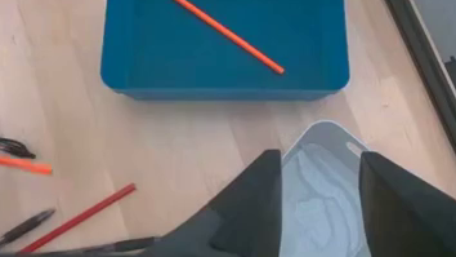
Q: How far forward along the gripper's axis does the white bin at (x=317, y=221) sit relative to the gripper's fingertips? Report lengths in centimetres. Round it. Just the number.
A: 30
